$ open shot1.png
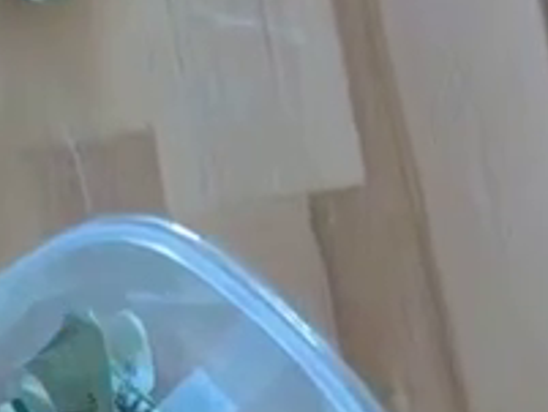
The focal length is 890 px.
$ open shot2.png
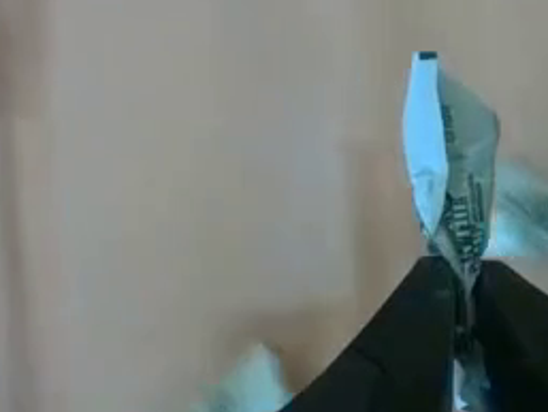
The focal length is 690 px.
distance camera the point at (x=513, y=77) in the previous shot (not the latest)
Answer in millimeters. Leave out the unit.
217
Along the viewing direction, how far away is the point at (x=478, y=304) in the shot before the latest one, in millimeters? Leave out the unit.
205
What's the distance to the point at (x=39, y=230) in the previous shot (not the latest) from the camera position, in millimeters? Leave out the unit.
192
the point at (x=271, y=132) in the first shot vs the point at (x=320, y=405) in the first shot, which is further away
point at (x=271, y=132) in the first shot
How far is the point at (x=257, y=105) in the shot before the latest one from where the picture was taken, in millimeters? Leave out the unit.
206
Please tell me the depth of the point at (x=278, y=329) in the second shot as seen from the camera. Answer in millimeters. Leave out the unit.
208
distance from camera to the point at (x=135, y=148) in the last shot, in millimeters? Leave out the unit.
218
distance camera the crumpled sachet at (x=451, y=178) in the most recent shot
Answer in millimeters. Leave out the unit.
104
